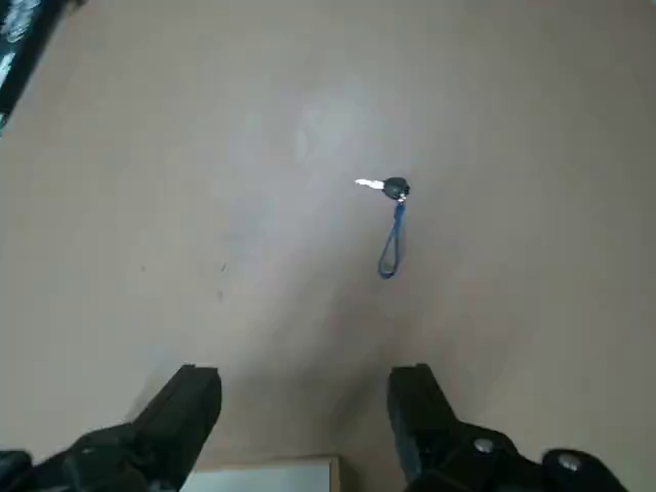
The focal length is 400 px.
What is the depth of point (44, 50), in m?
0.476
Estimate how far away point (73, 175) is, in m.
0.495
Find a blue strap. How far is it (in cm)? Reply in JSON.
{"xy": [385, 272], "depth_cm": 50.9}
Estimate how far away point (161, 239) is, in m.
0.505
